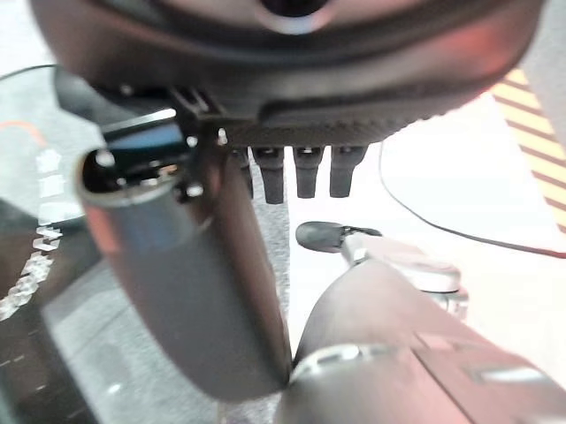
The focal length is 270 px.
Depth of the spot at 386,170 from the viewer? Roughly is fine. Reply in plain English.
I'd say 61 cm.
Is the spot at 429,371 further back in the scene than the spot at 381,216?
No.
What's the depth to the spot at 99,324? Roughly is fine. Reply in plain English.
Looks like 24 cm.
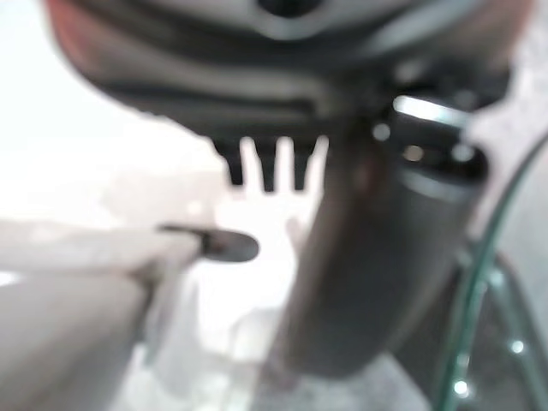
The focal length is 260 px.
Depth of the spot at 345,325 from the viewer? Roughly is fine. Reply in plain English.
I'd say 8 cm.
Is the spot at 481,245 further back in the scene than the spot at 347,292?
Yes.
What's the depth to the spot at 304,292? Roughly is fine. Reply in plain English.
Looks like 8 cm.
